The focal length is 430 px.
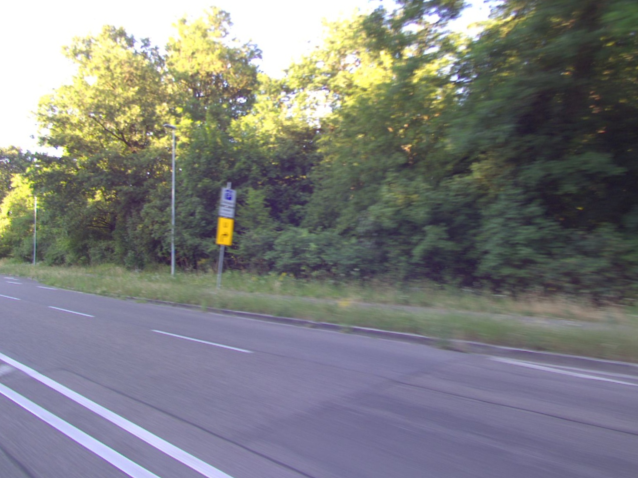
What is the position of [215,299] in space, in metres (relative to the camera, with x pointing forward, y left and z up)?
(12.99, 3.16, -1.80)

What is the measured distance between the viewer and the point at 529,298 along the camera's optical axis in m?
12.7

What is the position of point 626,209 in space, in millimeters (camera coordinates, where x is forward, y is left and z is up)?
(15276, -10037, 947)

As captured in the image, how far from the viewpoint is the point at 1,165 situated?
73.4 m

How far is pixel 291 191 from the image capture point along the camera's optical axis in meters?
25.4

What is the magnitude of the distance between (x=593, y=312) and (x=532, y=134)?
17.1 ft

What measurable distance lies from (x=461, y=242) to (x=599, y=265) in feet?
16.0

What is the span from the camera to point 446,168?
57.5 feet

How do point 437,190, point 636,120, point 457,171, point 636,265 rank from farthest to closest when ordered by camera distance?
point 457,171 > point 437,190 > point 636,120 > point 636,265

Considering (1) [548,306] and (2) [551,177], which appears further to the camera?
(2) [551,177]

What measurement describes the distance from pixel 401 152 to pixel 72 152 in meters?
22.7

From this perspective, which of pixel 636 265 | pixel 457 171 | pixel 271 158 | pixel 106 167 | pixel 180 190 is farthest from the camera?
pixel 106 167

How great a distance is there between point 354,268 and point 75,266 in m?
36.5

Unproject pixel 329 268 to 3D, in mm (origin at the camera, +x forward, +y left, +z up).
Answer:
(17911, -387, -1197)

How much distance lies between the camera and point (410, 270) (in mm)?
15730

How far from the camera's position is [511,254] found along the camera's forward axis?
1358 centimetres

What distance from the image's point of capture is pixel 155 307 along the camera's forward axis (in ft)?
45.8

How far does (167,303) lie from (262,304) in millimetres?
4398

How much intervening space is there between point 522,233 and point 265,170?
15290 millimetres

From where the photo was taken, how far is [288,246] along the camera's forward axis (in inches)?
749

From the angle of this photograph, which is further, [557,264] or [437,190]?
[437,190]

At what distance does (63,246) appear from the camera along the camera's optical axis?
39289mm

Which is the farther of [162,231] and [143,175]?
[143,175]
